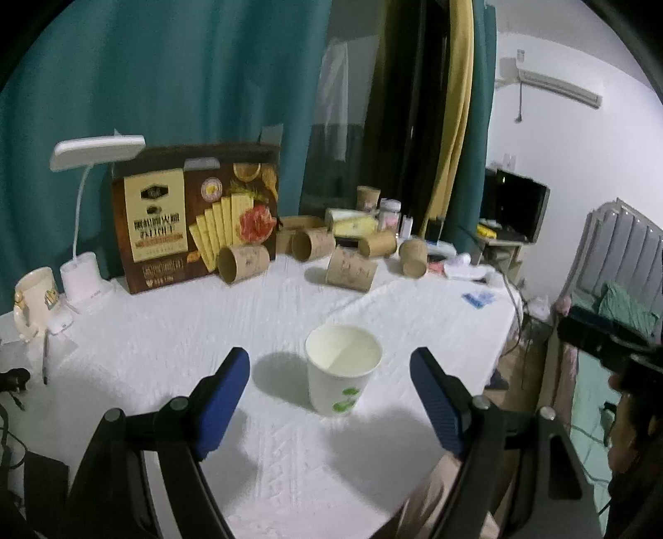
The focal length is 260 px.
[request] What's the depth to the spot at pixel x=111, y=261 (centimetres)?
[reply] roughly 41.8 cm
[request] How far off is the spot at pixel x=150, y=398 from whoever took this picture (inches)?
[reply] roughly 8.6 in
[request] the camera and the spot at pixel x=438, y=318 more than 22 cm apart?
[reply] yes
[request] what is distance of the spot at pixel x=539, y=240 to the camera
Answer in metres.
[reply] roughly 1.553 m
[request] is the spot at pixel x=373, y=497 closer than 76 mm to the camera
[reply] no
